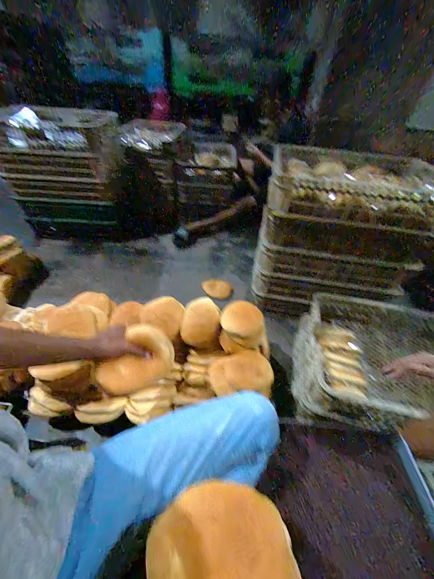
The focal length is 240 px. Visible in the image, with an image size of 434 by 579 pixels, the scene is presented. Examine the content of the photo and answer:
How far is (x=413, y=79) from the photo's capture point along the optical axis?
0.743 m

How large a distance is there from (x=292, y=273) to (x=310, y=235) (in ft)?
0.570

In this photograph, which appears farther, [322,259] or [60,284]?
[60,284]

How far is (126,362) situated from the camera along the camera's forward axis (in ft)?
1.765

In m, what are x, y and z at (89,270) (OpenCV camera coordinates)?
(-0.711, -0.108, 1.337)

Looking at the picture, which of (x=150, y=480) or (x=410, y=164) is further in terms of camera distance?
(x=410, y=164)

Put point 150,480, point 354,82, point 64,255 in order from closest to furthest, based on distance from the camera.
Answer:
point 150,480 → point 354,82 → point 64,255

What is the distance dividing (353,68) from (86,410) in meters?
1.282

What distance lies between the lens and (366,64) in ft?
2.264

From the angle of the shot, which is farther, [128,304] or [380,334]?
[380,334]

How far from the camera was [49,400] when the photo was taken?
29.11 inches

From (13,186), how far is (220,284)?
0.987 m

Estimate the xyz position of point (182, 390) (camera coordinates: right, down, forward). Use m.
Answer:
(-0.113, 0.329, 0.781)

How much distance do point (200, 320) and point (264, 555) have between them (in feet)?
1.988

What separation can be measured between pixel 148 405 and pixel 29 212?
0.996 m

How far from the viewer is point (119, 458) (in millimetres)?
401

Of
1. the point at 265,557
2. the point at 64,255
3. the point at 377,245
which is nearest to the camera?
the point at 265,557

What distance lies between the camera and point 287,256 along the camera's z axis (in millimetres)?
986

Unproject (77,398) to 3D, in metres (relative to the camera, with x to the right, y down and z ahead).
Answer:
(-0.434, 0.340, 0.749)

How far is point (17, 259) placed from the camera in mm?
1169

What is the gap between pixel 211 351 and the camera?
84.9cm

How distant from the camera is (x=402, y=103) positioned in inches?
31.78

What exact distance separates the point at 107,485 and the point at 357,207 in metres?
0.973
